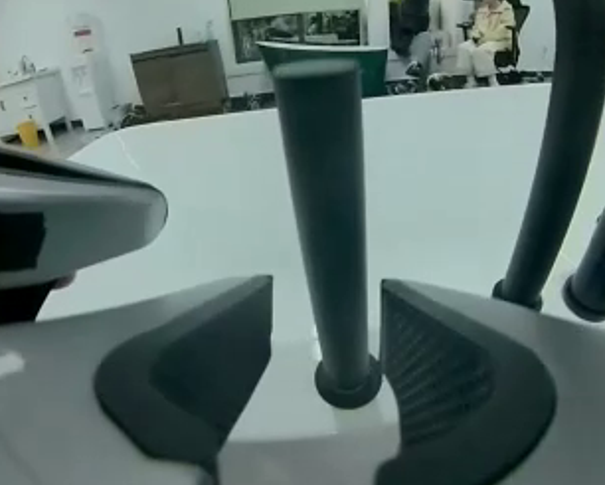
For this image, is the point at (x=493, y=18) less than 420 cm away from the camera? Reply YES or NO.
YES
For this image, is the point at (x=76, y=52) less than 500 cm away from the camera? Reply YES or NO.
YES
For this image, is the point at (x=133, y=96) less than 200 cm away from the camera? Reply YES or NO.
NO
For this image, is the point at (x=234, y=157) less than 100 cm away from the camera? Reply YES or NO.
YES
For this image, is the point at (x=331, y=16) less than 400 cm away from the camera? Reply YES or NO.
YES
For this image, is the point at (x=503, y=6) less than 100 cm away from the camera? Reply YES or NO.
NO
